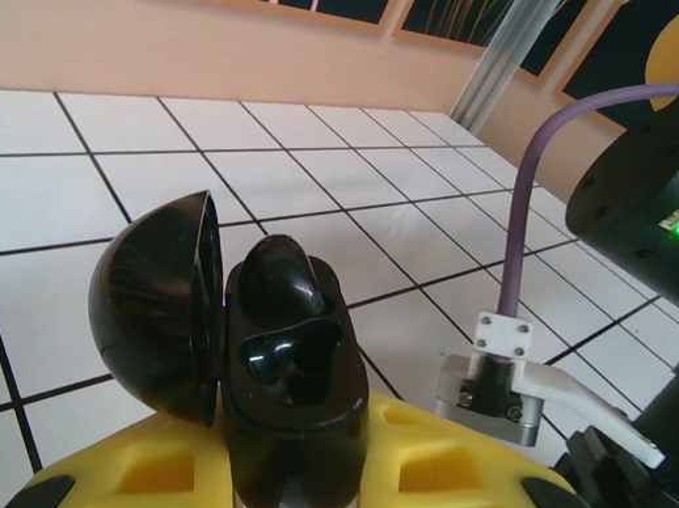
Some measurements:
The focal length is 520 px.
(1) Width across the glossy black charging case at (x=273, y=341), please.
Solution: 0.046 m wide.
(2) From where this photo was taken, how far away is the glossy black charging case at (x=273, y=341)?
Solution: Roughly 0.076 m from the viewpoint.
